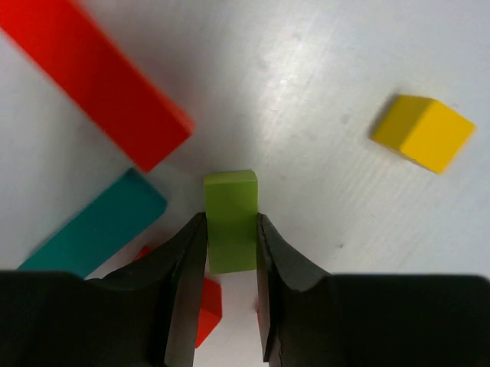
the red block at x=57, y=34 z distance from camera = 0.099 m
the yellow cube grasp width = 0.033 m
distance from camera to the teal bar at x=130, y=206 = 0.136 m
